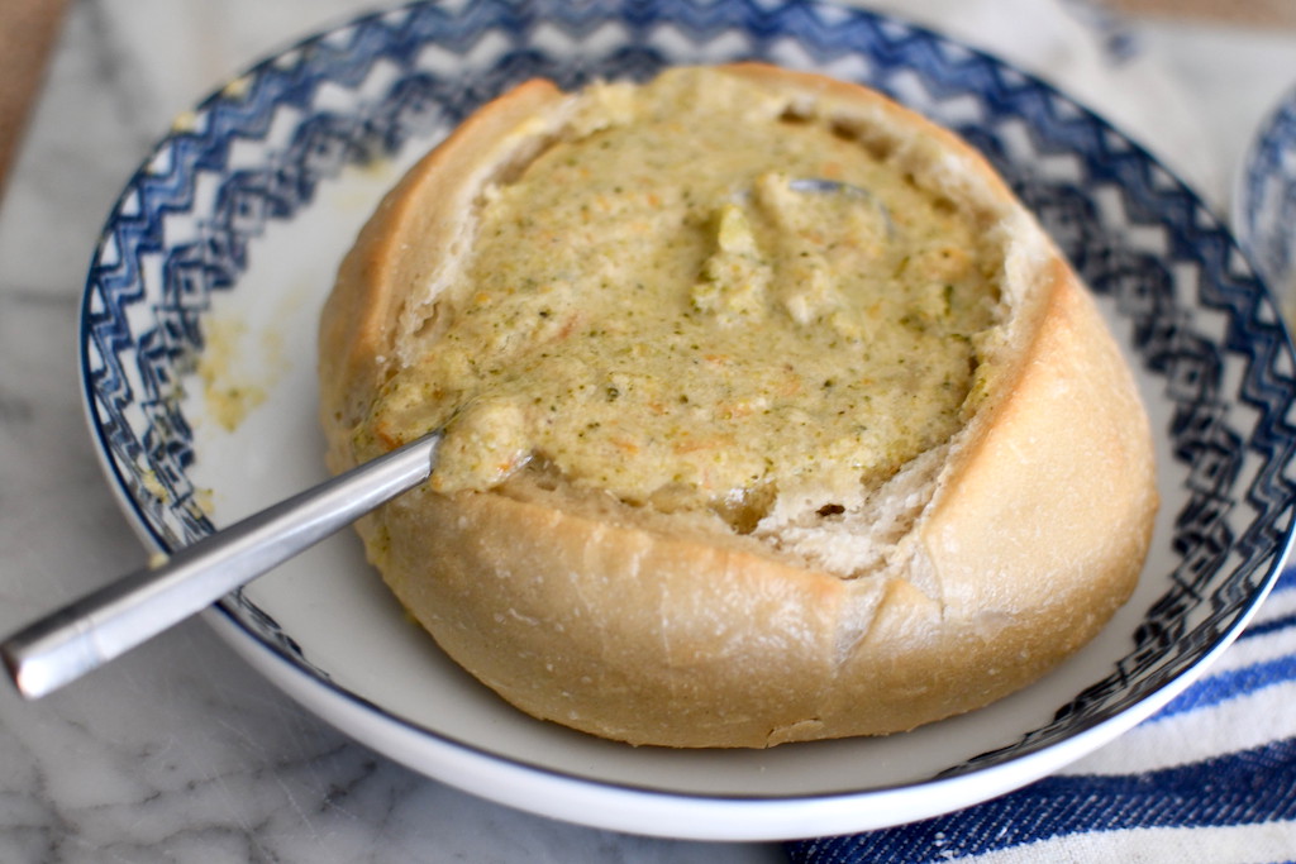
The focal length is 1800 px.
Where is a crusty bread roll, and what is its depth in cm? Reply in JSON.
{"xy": [735, 415], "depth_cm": 28.5}
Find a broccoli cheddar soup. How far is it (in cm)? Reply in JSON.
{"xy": [700, 309], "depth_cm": 30.2}
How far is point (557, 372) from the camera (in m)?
0.288
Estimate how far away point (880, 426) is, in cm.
28.9
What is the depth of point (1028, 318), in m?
0.305
